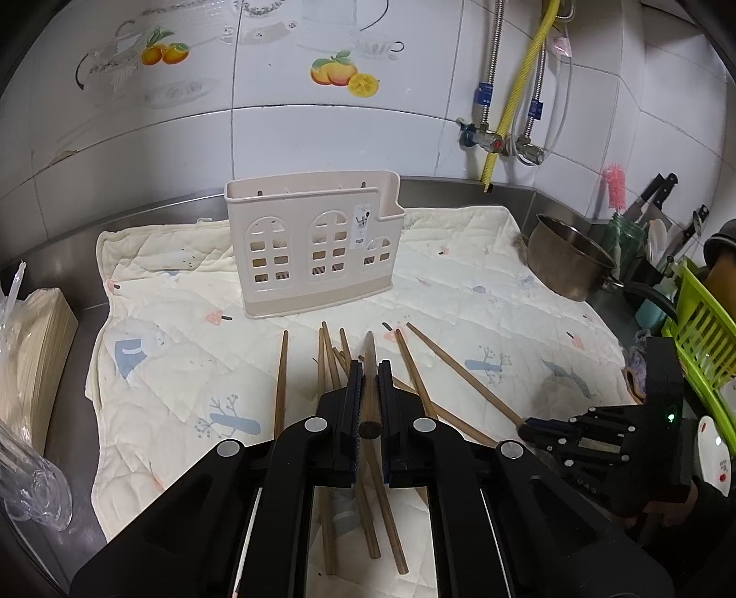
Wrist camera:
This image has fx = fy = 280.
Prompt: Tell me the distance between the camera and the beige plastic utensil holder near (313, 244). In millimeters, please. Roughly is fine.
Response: Around 272 mm

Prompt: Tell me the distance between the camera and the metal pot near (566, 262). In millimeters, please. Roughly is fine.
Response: Around 382 mm

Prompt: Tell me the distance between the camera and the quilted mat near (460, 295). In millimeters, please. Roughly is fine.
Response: Around 381 mm

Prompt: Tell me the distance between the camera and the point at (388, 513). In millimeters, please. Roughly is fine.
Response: Around 162 mm

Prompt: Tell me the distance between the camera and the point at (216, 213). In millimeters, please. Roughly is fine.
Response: Around 307 mm

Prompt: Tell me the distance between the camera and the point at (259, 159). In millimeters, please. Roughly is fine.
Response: Around 322 mm

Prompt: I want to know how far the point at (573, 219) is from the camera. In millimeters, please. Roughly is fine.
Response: Around 497 mm

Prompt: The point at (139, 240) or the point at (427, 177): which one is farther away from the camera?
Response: The point at (427, 177)

